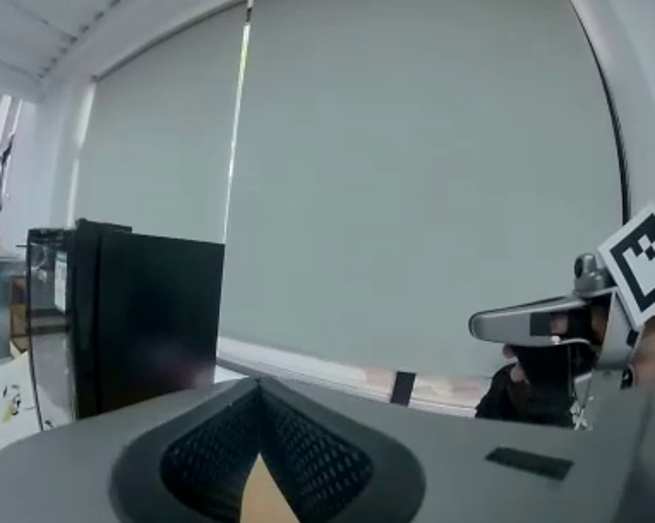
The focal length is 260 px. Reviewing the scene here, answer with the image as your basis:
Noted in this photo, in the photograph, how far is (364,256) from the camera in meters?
0.984

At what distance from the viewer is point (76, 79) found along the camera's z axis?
1.303 meters

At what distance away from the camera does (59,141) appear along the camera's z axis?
1303 mm

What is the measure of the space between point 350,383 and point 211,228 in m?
0.980

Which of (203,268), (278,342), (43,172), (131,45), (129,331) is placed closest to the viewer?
(129,331)

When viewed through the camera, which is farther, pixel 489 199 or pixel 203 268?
pixel 489 199

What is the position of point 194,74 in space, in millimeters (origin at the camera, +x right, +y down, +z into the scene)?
(-710, -1108, 1159)

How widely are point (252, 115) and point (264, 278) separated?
0.764 metres

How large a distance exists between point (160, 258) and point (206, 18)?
1.752m

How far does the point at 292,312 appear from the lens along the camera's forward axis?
3.390 feet

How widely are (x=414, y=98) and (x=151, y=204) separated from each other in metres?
1.420

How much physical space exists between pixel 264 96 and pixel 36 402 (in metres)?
1.457

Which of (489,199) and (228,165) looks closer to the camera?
(489,199)

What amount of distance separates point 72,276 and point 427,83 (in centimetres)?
126.0

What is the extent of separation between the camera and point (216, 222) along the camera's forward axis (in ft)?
3.686

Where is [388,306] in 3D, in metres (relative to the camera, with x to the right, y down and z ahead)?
(0.226, 0.163, 0.972)

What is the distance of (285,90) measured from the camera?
1.036 meters

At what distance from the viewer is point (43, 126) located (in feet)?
4.616

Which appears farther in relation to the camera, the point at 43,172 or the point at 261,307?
the point at 43,172

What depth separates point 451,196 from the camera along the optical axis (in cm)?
92.3

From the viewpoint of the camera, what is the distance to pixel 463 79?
88.8 cm

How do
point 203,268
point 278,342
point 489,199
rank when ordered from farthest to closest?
1. point 278,342
2. point 489,199
3. point 203,268

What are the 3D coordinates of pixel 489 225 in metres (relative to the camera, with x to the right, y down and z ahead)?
(0.584, -0.123, 0.901)
